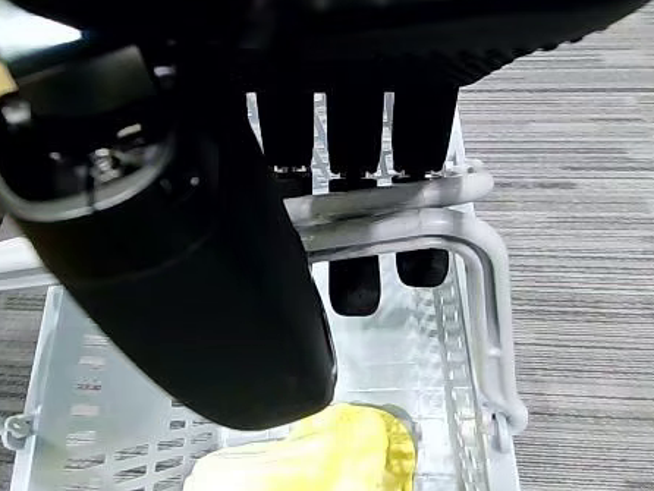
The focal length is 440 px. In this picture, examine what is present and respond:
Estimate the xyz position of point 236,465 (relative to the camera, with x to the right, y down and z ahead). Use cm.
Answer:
(-6.6, 16.0, 33.1)

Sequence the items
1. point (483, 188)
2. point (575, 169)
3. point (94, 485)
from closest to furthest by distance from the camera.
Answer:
point (483, 188) < point (94, 485) < point (575, 169)

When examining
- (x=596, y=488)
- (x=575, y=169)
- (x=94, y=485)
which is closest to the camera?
(x=94, y=485)

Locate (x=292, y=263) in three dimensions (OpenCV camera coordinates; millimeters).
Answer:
(-6, 3, 73)

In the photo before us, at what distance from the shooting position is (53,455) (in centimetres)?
25.7

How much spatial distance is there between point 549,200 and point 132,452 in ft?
2.169

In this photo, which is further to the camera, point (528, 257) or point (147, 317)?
point (528, 257)

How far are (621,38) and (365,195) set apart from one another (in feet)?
3.366

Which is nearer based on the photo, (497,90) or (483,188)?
(483,188)

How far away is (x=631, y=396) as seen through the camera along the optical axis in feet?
1.839

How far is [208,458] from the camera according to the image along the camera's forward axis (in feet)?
1.107

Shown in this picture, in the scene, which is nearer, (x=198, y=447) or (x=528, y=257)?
(x=198, y=447)

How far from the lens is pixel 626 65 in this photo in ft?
2.709

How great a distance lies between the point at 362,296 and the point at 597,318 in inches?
23.49

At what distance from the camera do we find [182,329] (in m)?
0.067

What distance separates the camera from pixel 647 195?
69.4 cm

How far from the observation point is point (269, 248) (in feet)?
0.221

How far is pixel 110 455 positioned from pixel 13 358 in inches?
19.29

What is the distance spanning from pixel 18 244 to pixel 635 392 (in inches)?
26.21

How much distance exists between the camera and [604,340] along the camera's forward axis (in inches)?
23.44

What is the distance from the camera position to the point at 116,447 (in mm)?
295

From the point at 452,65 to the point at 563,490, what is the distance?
1.981ft

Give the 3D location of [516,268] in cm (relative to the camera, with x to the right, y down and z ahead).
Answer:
(27.7, 3.3, 65.4)
